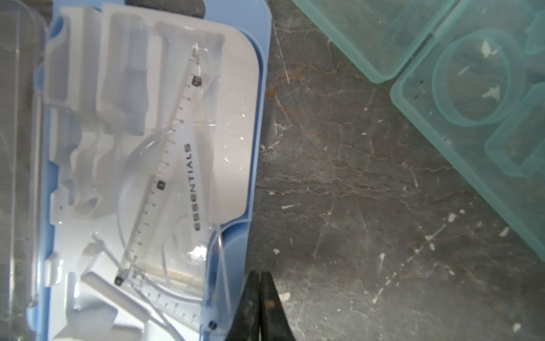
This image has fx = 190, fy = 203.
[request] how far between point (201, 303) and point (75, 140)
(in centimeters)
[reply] 9.7
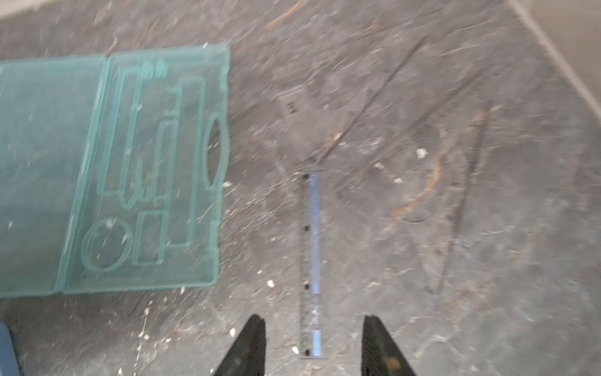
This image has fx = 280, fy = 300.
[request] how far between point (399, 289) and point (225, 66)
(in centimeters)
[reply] 29.8
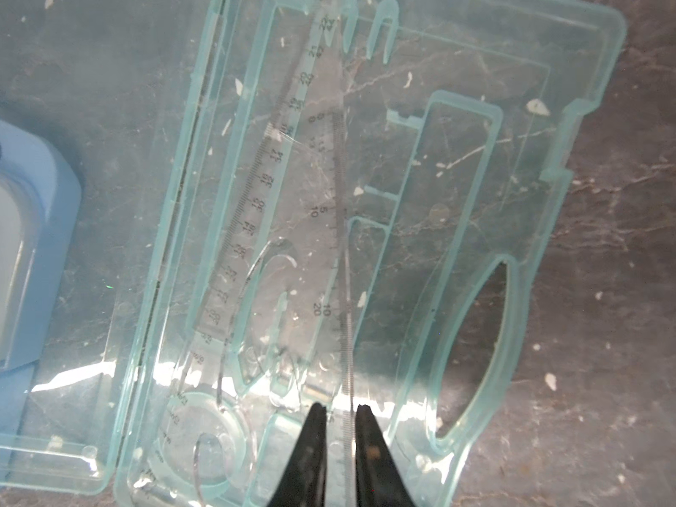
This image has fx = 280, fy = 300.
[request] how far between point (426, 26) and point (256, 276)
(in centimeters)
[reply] 12.3
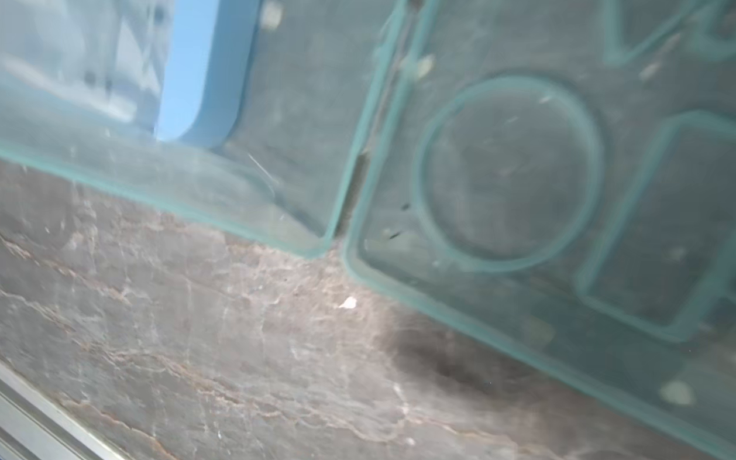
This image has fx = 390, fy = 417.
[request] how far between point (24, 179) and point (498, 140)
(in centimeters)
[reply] 19.8
